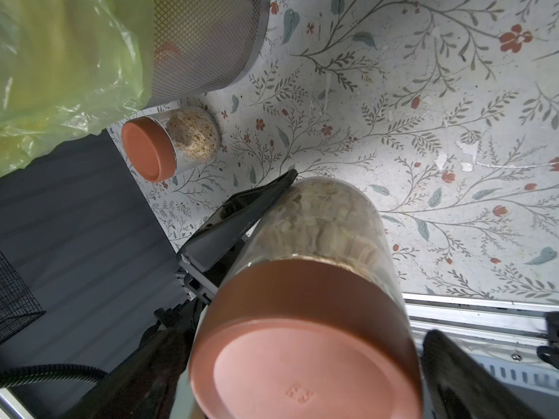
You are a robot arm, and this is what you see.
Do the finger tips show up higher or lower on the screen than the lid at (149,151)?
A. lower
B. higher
A
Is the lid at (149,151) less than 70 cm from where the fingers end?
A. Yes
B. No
A
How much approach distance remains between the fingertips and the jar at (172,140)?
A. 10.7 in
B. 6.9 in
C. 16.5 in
A
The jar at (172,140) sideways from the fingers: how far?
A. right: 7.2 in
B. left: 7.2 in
B
